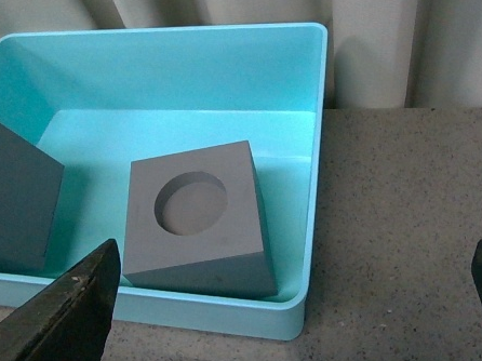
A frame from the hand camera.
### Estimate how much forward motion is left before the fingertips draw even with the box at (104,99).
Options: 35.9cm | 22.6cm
35.9cm

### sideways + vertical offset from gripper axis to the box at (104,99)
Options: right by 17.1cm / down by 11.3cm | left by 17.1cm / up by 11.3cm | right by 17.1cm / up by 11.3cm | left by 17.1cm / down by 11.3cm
left by 17.1cm / down by 11.3cm

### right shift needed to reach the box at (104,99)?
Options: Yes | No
No

